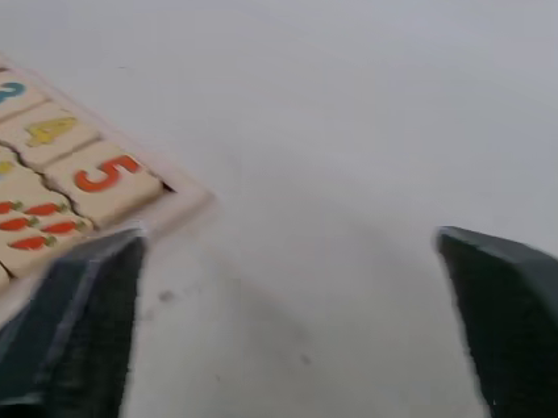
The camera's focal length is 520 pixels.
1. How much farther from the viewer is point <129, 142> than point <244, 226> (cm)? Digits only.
3
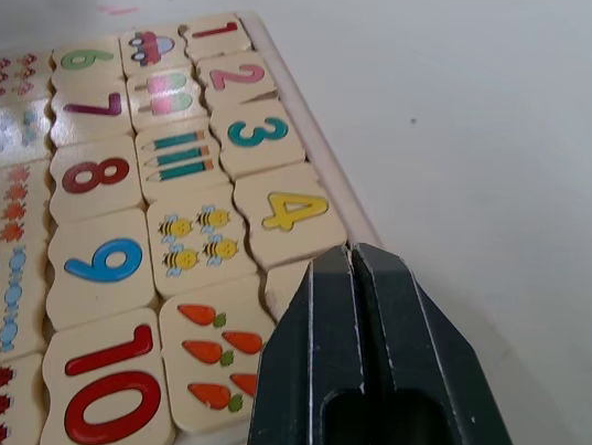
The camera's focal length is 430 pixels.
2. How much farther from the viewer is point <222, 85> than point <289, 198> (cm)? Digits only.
4
